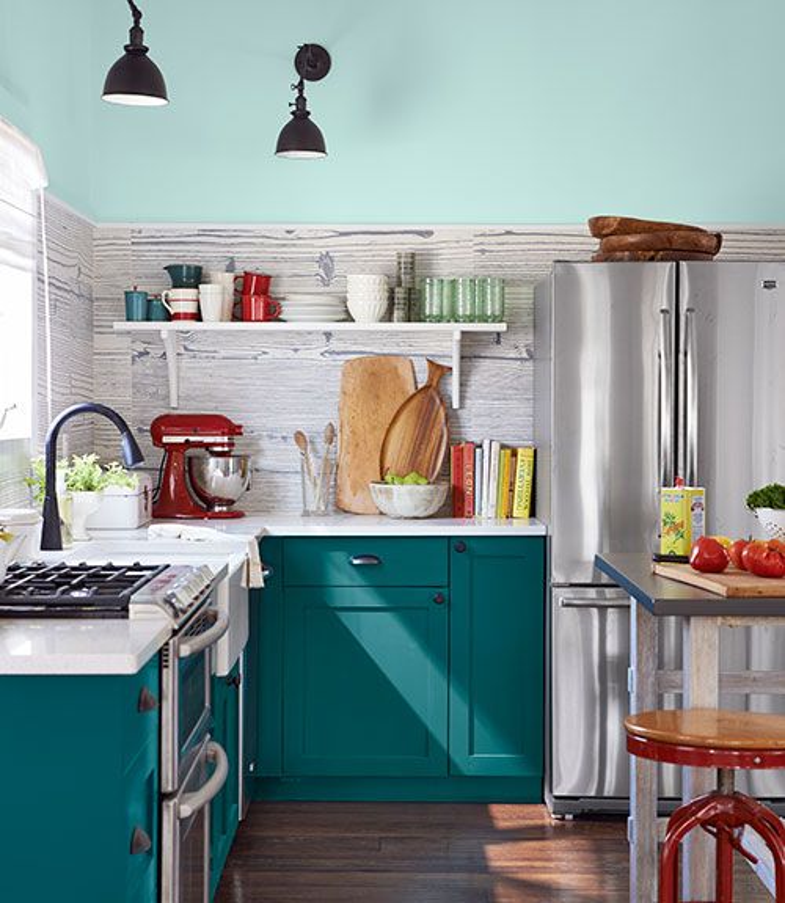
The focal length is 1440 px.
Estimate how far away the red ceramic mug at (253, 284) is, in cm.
518.0
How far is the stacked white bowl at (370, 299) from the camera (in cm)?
514.8
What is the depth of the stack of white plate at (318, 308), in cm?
515.6
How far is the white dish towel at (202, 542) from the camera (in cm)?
433.2
